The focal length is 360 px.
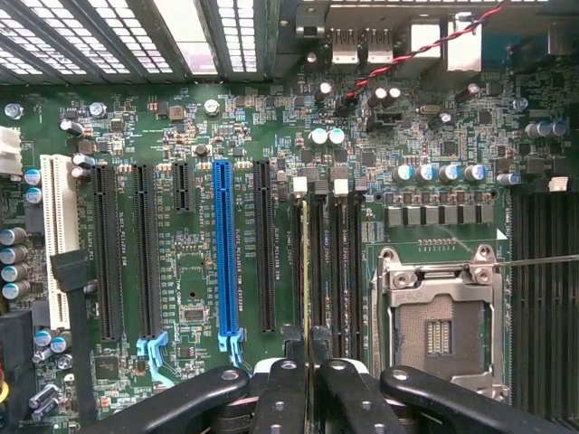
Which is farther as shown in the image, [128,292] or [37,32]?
[128,292]

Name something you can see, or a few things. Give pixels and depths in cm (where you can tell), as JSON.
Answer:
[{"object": "ram", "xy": [305, 271]}, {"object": "open processor socket", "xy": [439, 330], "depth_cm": 19.8}]

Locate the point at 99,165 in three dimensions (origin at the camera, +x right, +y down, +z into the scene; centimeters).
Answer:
(-9.4, -2.8, 17.7)

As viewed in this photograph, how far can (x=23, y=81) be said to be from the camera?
0.177m

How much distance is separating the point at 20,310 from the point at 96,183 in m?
0.079

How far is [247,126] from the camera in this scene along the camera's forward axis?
0.189 meters

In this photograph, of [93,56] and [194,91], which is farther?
[194,91]

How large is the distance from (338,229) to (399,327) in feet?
0.212

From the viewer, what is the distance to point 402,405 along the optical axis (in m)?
0.094

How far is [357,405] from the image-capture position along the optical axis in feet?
0.276

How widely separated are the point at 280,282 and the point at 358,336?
5.2 centimetres

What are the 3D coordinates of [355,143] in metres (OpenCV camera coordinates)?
(0.036, -0.042, 0.193)

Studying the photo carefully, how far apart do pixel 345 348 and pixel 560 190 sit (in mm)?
140

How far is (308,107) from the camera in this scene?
0.191m

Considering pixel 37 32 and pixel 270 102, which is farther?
pixel 270 102

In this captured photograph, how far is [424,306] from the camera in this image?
19.6 cm

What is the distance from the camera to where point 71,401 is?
189 millimetres

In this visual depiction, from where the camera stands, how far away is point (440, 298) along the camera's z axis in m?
0.196
